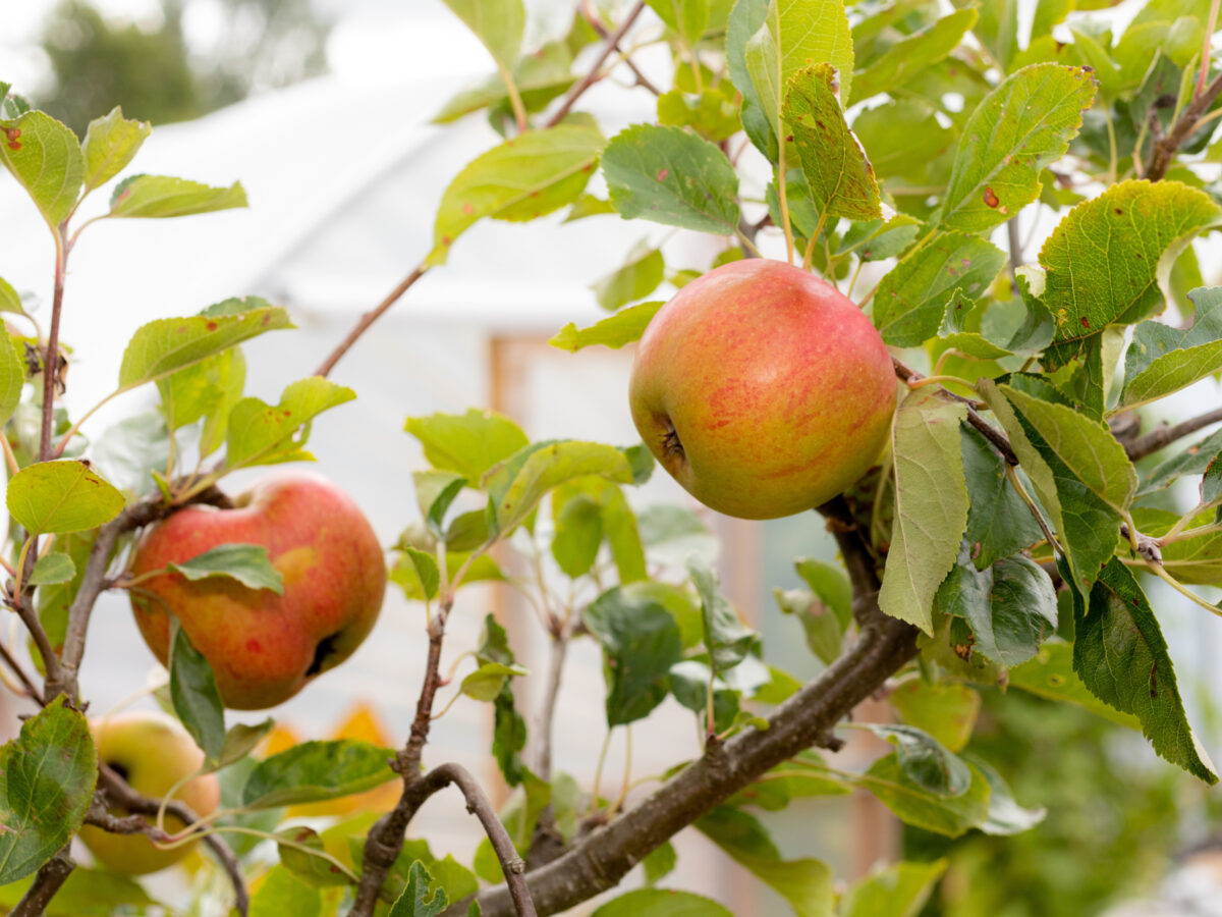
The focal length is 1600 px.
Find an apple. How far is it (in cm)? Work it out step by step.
Pixel: (762, 390)
Edge pixels: (642, 336), (884, 444)
Apparent span = √((884 - 642)² + (444 - 336)²) = 265 px
Physical span ≈ 7.9 cm
Depth = focal length · physical span / apparent span = 1600 · 7.9 / 265 = 47.7 cm
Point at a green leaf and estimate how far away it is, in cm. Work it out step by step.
Pixel: (925, 506)
Edge pixels: (915, 624), (933, 391)
Apparent span = √((933 - 915)² + (624 - 391)²) = 234 px
Physical span ≈ 6.6 cm
Depth = focal length · physical span / apparent span = 1600 · 6.6 / 234 = 45.1 cm
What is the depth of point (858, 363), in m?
0.474
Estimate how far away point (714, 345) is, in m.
0.474
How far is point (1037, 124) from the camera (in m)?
0.464
